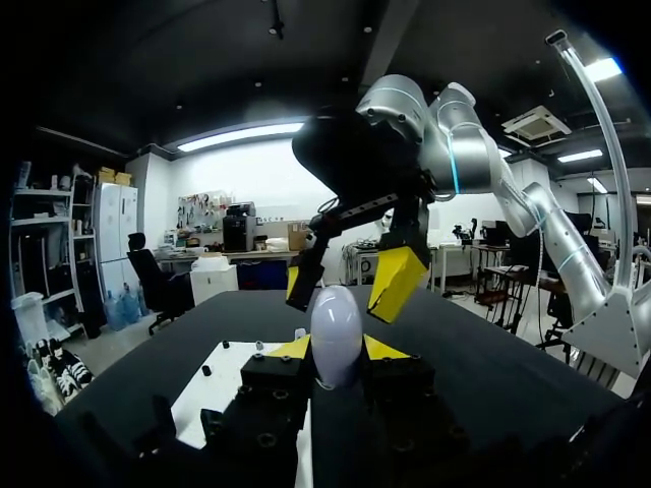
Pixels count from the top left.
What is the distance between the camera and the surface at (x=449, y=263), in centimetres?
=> 313.9
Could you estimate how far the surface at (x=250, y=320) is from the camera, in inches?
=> 17.0
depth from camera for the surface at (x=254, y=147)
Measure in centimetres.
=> 291.3
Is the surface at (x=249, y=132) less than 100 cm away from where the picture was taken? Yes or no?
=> no
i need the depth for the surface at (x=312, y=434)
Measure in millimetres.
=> 149
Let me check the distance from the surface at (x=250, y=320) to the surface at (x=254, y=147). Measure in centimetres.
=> 331.5
